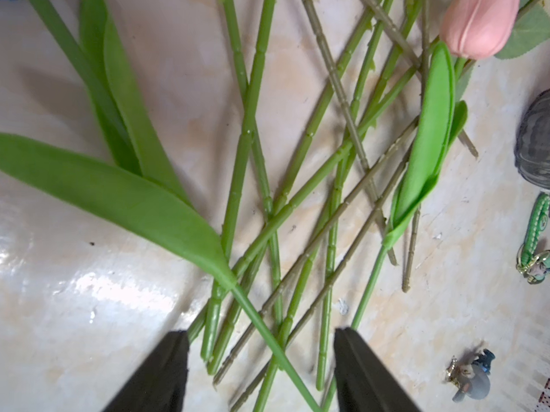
| offset from gripper axis to the pink tulip at pixel (480,17) | 4.5 inches right / 3.6 inches up. |
| the stem at pixel (299,328) lateral offset from jaws | 1.0 inches right. |
| remaining stroke from the gripper tips to the stem at pixel (299,328) | 2.5 inches. |
